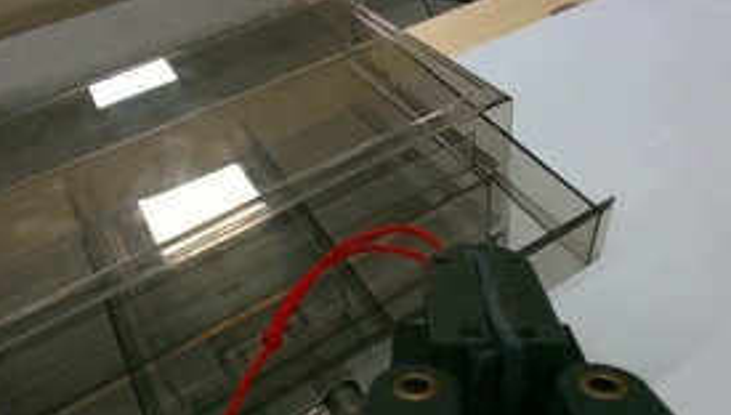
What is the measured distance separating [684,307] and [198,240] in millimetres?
216

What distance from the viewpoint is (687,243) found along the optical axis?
280 mm

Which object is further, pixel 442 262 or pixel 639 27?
pixel 639 27

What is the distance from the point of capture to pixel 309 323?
23.1 cm

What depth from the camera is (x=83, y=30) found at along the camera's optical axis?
2029 millimetres

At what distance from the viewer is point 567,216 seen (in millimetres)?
188

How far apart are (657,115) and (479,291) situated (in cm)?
32.3

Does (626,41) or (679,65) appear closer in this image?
(679,65)

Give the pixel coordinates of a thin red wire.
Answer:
(288, 301)

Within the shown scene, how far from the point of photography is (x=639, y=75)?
1.292 feet

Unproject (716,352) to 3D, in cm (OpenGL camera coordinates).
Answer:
(15.4, -6.3, -23.4)

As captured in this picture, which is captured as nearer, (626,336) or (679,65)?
(626,336)

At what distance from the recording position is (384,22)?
26.6cm

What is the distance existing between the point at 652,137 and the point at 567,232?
0.705 feet

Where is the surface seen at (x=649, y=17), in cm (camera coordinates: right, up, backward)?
(22.7, 15.1, -44.9)

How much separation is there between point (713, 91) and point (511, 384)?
0.375 meters

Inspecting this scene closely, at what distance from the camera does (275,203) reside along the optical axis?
19.0 cm

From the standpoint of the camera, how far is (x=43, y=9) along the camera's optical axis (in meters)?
1.711
